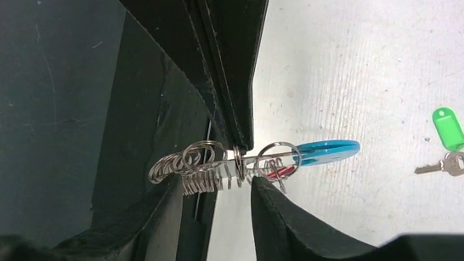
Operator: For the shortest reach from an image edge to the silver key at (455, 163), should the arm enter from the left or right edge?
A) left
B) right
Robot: B) right
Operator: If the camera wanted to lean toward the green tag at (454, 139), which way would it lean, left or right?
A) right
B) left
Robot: A) right
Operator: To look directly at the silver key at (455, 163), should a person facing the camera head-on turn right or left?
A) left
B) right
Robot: A) left
